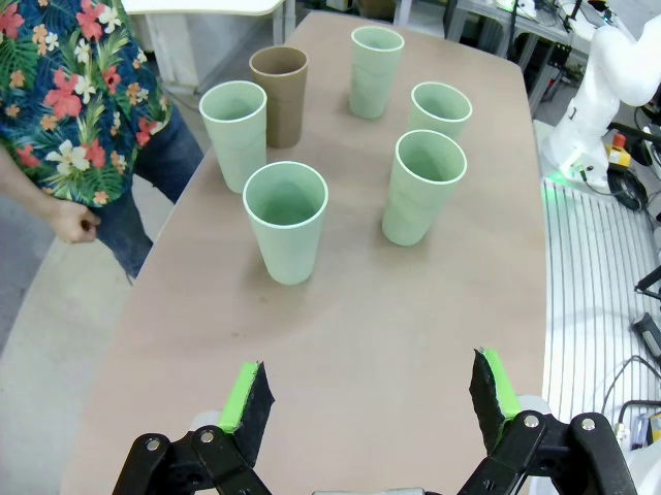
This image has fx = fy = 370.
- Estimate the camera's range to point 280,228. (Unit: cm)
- Looks like 35.9cm.
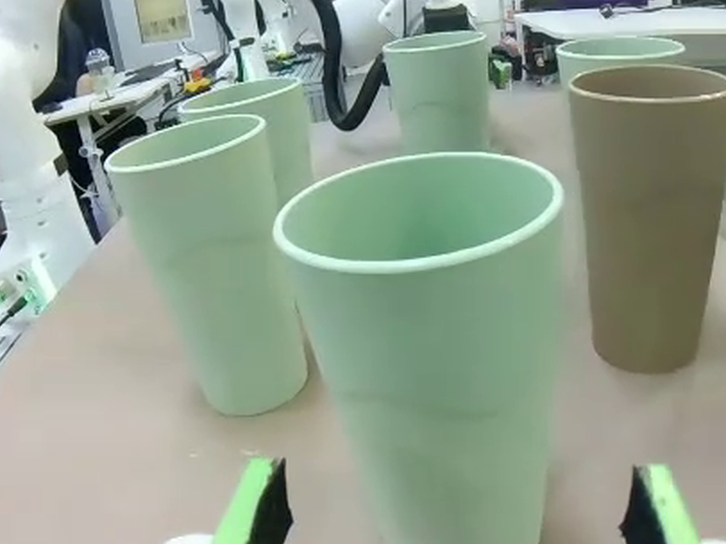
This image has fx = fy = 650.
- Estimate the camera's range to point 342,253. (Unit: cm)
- Looks like 22.6cm.
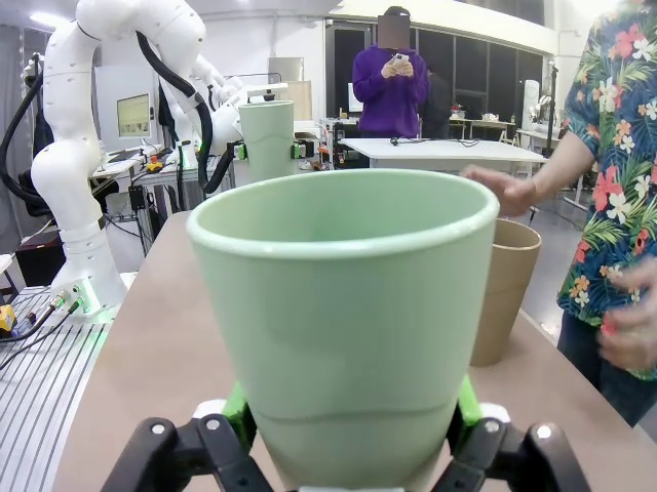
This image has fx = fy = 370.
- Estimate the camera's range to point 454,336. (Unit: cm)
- Looks like 7.4cm.
